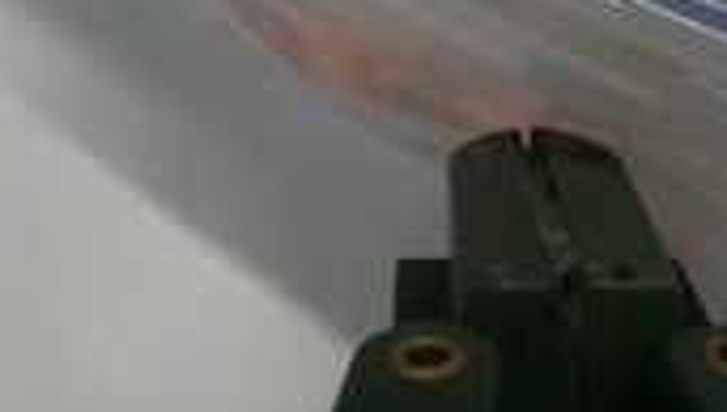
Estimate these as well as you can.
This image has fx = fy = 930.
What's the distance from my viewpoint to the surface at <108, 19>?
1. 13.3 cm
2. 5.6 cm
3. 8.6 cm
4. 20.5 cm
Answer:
4
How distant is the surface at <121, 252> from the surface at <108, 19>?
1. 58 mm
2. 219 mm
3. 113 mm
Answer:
1
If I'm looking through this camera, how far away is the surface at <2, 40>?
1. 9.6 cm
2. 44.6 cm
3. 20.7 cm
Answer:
3
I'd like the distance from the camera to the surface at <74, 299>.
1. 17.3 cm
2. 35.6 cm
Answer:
1
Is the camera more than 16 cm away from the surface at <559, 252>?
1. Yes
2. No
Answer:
2
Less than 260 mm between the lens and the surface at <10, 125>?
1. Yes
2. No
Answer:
1
